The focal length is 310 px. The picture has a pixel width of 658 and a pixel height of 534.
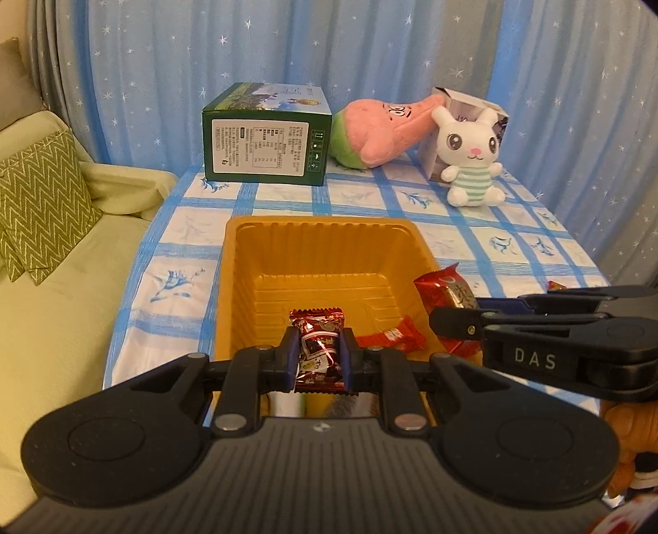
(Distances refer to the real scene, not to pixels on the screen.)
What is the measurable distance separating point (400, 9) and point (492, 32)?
0.242m

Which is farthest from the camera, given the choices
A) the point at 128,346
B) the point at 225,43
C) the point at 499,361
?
the point at 225,43

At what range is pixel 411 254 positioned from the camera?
33.5cm

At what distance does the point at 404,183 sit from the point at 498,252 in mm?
223

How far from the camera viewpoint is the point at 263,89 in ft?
1.780

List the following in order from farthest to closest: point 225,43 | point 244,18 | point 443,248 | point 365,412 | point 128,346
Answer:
point 225,43 > point 244,18 > point 443,248 > point 128,346 > point 365,412

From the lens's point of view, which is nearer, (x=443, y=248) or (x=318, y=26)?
(x=443, y=248)

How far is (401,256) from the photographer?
0.350m

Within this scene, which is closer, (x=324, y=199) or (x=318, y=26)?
(x=324, y=199)

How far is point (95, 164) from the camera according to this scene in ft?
2.861

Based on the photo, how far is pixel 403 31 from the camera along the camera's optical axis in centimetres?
61.3

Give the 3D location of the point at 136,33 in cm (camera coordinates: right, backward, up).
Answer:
(-60.1, -65.4, 73.7)

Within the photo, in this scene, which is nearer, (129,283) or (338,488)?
(338,488)

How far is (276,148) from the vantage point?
462 mm

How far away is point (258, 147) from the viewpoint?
1.508 ft

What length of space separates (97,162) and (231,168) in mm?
954

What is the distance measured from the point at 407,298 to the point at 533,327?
220mm

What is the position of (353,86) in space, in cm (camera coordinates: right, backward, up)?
(8.7, -72.1, 46.3)

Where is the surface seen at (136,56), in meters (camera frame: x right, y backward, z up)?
(-0.612, -0.713, 0.675)

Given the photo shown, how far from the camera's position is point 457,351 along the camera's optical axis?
7.03 inches

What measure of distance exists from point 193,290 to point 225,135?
26.0cm

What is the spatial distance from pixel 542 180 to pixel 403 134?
0.560 metres

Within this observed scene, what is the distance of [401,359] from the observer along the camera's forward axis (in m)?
0.094
